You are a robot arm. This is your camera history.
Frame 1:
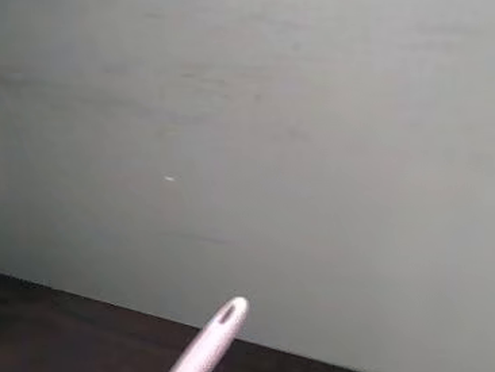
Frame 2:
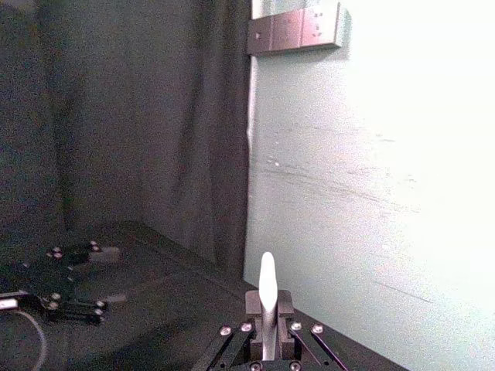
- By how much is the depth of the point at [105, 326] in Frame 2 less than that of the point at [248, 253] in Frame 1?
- 0.391 m.
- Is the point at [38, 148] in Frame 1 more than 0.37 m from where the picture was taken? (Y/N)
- Y.
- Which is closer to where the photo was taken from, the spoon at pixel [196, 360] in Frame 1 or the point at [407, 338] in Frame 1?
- The spoon at pixel [196, 360] in Frame 1.
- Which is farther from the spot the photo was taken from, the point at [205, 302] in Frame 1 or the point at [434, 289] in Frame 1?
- The point at [205, 302] in Frame 1.
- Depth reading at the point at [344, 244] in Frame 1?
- 0.762 m.
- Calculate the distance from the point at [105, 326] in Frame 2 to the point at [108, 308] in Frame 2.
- 0.129 m.
